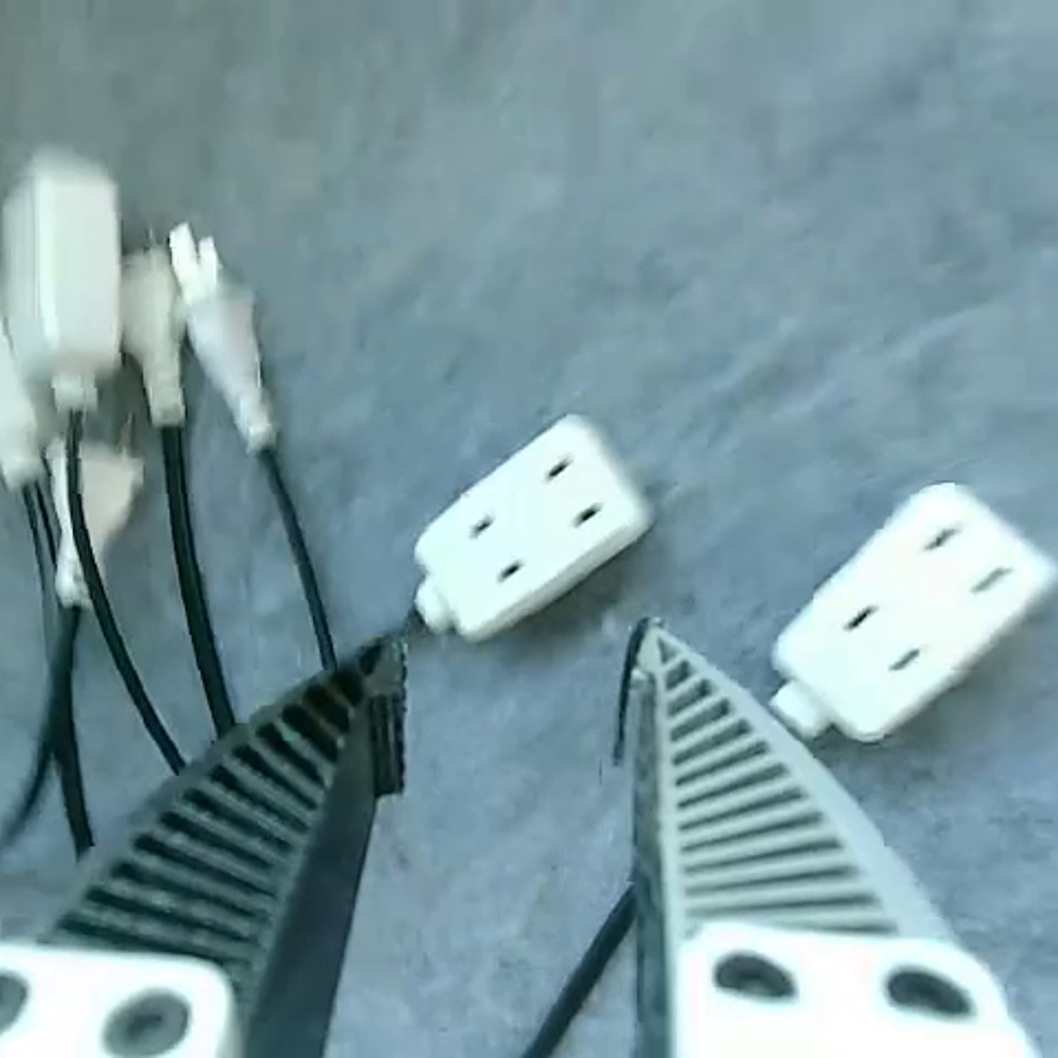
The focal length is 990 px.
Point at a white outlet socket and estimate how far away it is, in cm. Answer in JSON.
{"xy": [532, 525], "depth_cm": 22.4}
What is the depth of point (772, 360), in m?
0.23
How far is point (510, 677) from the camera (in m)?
0.24
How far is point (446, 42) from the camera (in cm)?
26.2
